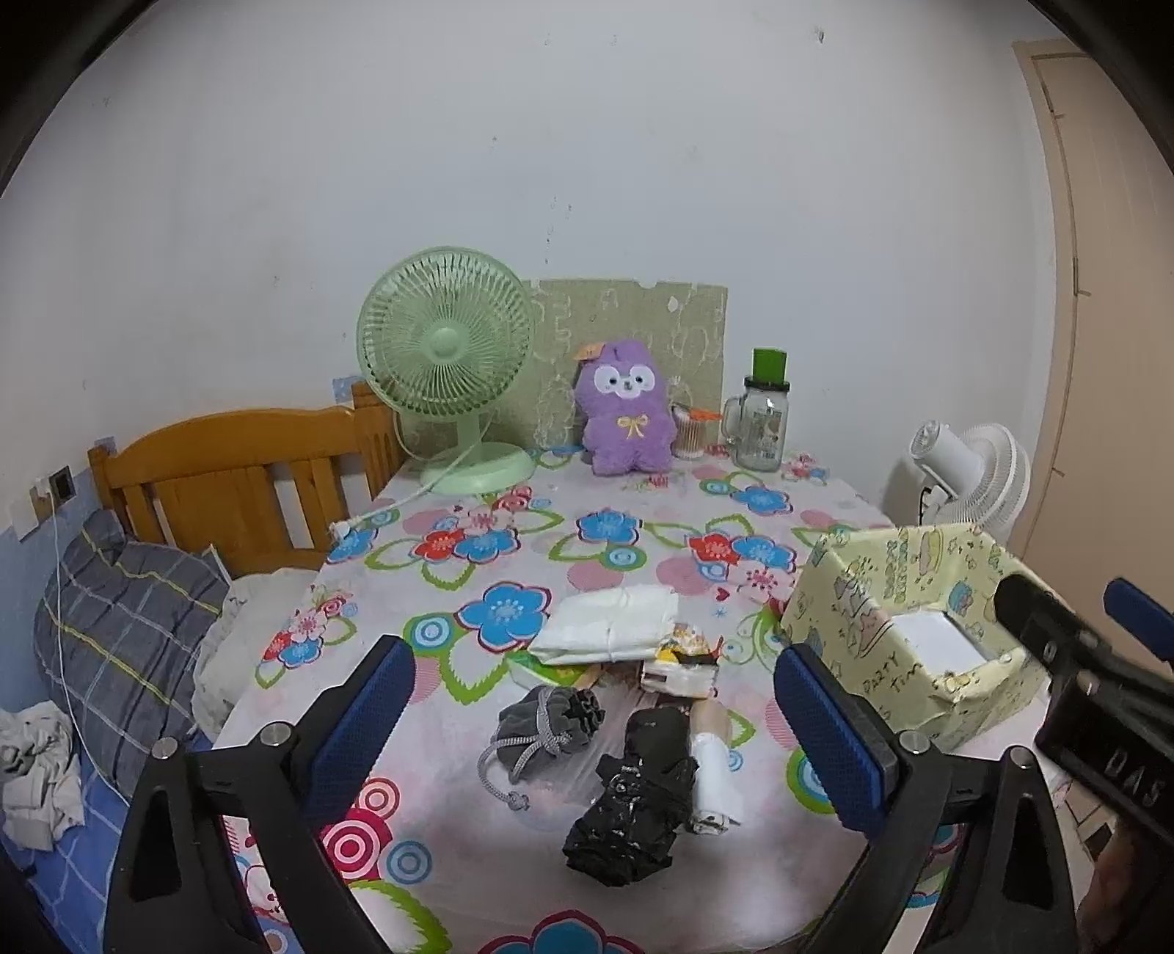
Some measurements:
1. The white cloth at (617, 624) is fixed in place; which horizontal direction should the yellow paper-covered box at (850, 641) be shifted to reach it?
left
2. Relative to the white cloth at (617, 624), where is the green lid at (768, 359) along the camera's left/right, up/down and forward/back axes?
right 24.7 centimetres, up 30.1 centimetres, forward 32.7 centimetres
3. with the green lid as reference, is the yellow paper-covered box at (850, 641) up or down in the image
down
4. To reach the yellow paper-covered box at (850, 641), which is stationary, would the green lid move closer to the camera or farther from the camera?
closer
